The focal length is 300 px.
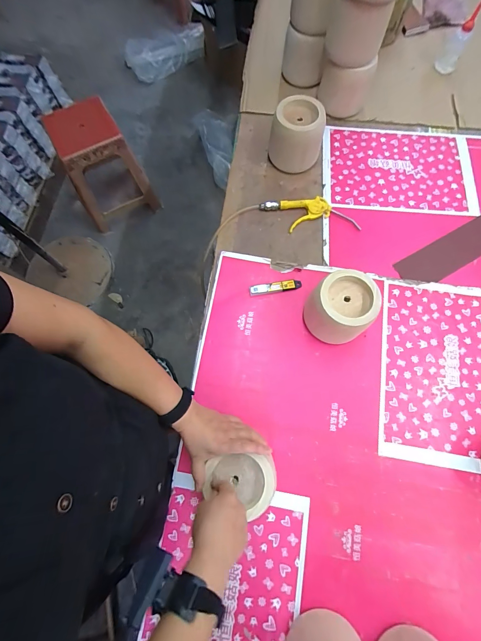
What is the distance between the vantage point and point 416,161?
0.859 metres

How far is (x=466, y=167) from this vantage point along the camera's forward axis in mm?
863

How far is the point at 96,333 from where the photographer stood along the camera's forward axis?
0.386 meters

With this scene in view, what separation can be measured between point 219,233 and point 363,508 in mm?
709

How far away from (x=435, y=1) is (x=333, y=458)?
5.430ft

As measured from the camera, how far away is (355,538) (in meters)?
0.579

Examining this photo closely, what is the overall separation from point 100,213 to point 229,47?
1.160m

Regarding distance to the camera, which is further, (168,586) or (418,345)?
(418,345)

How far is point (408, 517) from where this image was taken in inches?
23.20

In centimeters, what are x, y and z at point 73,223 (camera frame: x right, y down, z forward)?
(-84.1, -48.7, 148.8)

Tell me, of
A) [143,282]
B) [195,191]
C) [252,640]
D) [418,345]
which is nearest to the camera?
[252,640]

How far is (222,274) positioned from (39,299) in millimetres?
462

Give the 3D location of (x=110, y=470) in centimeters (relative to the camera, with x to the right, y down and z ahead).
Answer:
(-13.6, 15.8, 31.1)

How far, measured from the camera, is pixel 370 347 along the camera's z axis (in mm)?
687

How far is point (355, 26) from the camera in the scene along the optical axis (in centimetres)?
74.7

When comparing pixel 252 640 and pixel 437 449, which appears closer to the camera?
pixel 252 640

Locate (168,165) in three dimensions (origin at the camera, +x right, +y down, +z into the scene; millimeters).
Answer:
(-404, -870, 1667)

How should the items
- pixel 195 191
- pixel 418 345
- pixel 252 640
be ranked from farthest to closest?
pixel 195 191 → pixel 418 345 → pixel 252 640

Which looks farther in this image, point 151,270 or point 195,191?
point 195,191

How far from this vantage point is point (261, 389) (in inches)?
26.43

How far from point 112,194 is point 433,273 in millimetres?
1663

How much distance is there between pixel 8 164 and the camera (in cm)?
131.9

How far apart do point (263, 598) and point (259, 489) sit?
242mm
